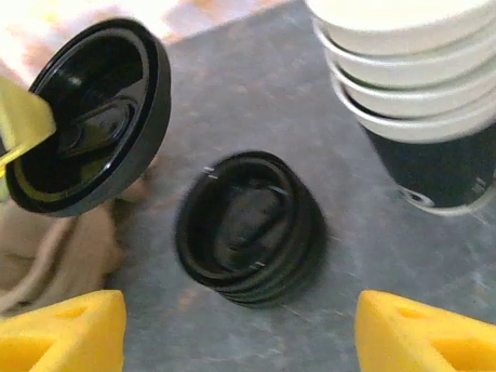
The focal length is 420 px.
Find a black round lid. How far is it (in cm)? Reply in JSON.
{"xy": [104, 85], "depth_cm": 21.0}
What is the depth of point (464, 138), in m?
0.19
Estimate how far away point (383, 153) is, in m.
0.23
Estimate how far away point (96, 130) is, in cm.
19.3
